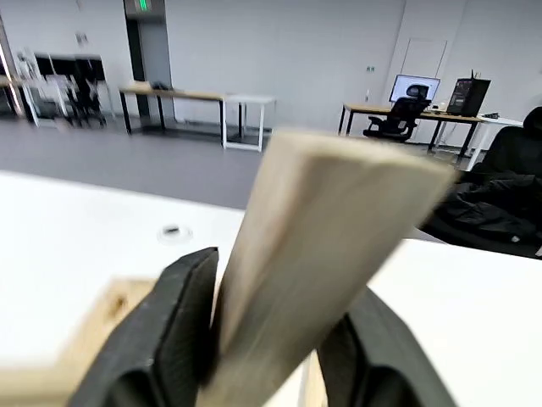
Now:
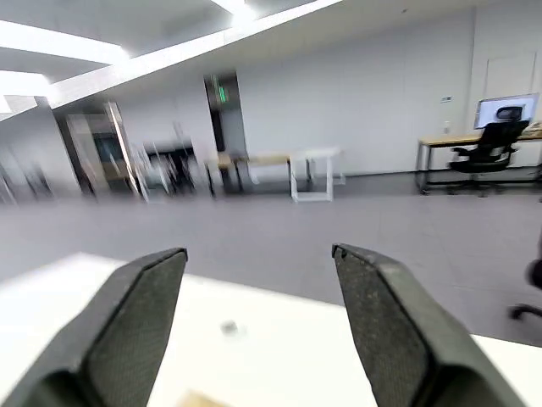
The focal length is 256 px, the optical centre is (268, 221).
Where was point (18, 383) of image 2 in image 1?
on the gripper
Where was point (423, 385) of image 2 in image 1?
on the gripper
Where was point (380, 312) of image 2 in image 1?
on the gripper
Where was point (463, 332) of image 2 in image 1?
on the gripper
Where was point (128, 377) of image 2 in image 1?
on the gripper
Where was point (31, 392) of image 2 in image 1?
on the gripper
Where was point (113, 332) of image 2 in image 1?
on the gripper
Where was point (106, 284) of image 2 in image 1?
on the gripper
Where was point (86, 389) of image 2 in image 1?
on the gripper
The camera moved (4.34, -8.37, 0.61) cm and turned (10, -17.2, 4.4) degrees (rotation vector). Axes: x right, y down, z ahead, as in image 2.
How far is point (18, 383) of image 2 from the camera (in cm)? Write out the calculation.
In image 1: it moves with the camera, so can't triangulate
Depth by eye ≈ 5.1 cm
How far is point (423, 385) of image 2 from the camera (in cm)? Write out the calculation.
In image 1: it moves with the camera, so can't triangulate
Depth by eye ≈ 5.3 cm
